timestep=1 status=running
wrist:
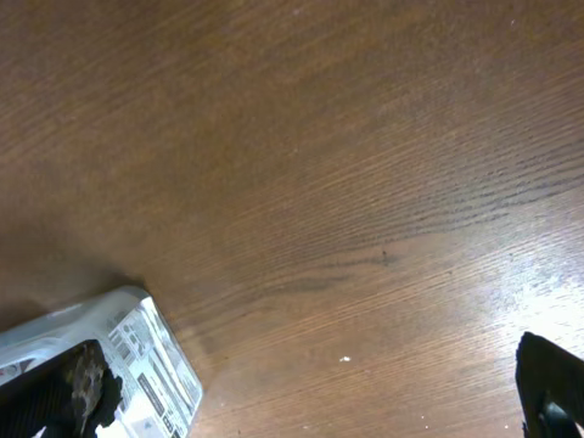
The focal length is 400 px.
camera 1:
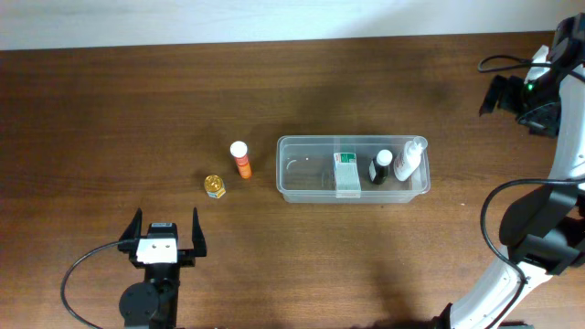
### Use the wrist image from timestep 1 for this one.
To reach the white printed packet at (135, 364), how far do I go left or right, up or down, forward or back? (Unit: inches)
That's 3.9in left, 4.5in down and 4.4in forward.

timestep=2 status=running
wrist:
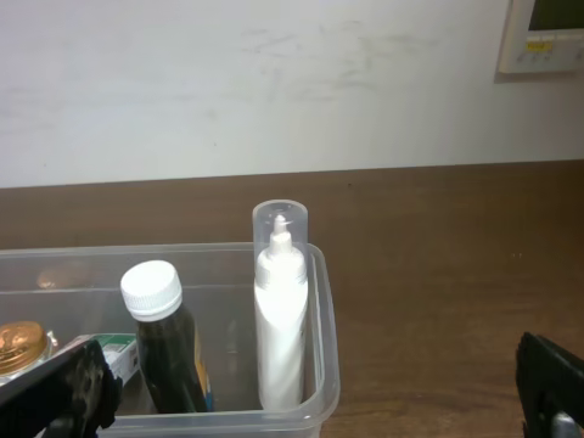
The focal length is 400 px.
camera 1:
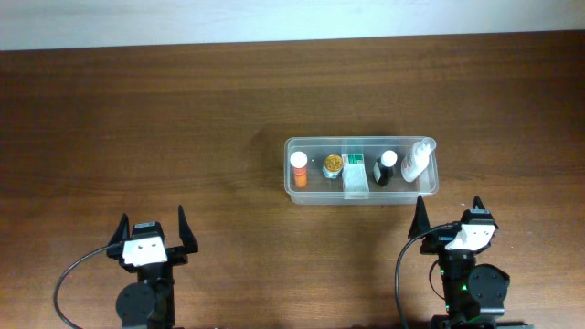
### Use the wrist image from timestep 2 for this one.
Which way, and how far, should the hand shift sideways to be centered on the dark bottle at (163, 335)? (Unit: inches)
Looks like 2.7in left.

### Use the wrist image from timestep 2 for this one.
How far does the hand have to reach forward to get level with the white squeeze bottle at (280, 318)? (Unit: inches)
About 3.8in.

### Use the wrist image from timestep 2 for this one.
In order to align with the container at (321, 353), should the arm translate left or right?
right

